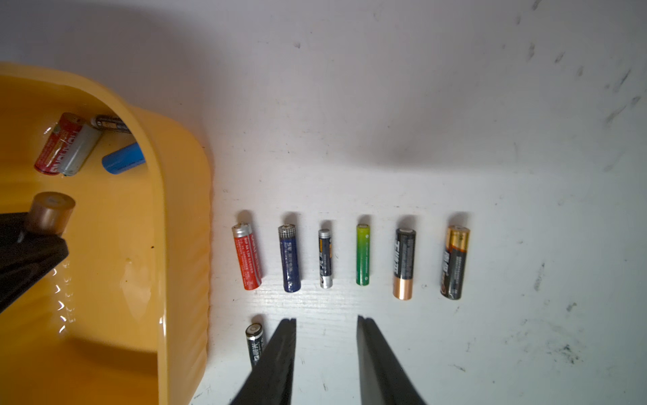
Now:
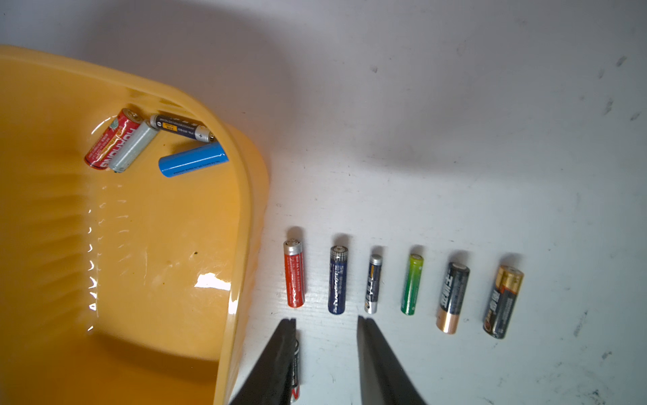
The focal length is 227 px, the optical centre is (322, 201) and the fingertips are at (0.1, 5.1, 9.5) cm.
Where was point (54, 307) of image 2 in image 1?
[21, 313]
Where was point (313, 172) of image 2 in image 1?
[254, 154]
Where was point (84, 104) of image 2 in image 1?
[29, 112]
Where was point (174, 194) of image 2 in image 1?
[123, 192]
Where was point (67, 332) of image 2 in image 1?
[40, 339]
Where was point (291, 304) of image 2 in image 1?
[246, 287]
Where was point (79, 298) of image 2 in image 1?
[47, 304]
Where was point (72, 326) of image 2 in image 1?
[44, 332]
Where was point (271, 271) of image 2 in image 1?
[227, 258]
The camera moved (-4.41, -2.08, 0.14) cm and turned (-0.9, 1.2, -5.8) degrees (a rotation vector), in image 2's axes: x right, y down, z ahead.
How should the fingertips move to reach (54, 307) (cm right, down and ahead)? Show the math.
Match in image 1: (21, 313)
Lens distortion: small
Corrected for the turn = (21, 313) rotated by (0.9, -1.2, 5.8) degrees = (0, 280)
Disparity in x = 0 - 54 = -54 px
Pixels from centre = 0 - 322 = -322 px
Depth = (focal length × move right - pixels from centre × move ahead) / disparity = (227 × (-4.41) - (-322) × 0.14) / (-54) = (-1001.07 - (-45.08)) / (-54) = -955.99 / (-54) = 17.7 cm
Right of the camera ≈ -21.0 cm
Down from the camera ≈ 7.8 cm
From the fingertips = (right, down, depth) - fingertips = (-21.0, 7.8, 17.7) - (0.1, 5.1, 9.5) = (-21.1, 2.7, 8.2) cm
Between the fingers? no
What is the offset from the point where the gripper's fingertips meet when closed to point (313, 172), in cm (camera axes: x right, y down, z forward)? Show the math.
Match in image 1: (254, 154)
Lens distortion: small
Corrected for the turn = (254, 154) rotated by (0.9, -1.2, 5.8) degrees = (254, 143)
Disparity in x = 254 - 313 = -59 px
Pixels from centre = 254 - 322 = -68 px
Depth = (focal length × move right - pixels from centre × move ahead) / disparity = (227 × (-4.41) - (-68) × 0.14) / (-59) = (-1001.07 - (-9.52)) / (-59) = -991.55 / (-59) = 16.8 cm
Right of the camera ≈ -0.7 cm
Down from the camera ≈ -2.0 cm
From the fingertips = (right, down, depth) - fingertips = (-0.7, -2.0, 16.8) - (0.1, 5.1, 9.5) = (-0.8, -7.1, 7.3) cm
Between the fingers? no
